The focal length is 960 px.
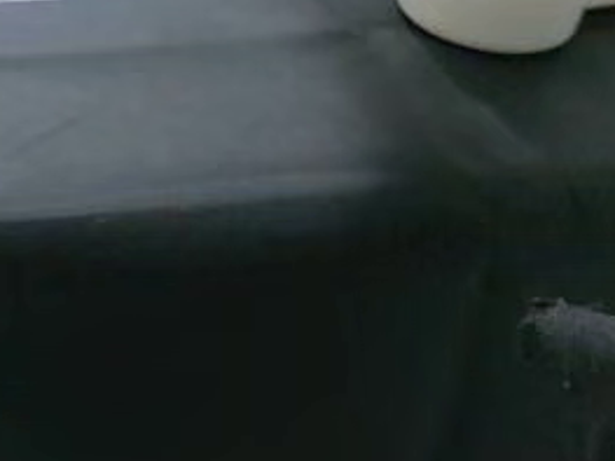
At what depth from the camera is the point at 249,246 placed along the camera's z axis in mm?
189

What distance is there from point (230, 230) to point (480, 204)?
2.12 inches

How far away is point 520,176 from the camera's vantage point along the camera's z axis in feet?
0.683

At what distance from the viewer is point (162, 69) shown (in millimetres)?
221

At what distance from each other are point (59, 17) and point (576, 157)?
4.98 inches

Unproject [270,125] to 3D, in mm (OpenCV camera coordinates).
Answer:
(-8, -23, 210)

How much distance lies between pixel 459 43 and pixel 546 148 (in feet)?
0.140

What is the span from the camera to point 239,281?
193 millimetres

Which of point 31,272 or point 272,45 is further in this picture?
point 272,45

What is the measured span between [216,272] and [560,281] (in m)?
0.080

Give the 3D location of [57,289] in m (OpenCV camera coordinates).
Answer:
(-0.048, 0.011, 0.180)

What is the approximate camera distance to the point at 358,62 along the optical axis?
23.4 centimetres

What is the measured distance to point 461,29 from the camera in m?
0.242

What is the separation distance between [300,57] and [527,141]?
5.7 centimetres

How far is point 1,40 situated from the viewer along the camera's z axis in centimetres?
22.1

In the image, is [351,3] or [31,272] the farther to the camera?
[351,3]

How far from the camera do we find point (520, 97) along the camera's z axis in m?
0.232

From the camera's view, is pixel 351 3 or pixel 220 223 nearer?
pixel 220 223

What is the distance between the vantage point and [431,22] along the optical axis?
246mm

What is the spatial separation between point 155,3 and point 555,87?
3.99 inches

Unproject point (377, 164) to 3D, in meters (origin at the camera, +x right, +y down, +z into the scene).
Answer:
(0.015, -0.014, 0.204)
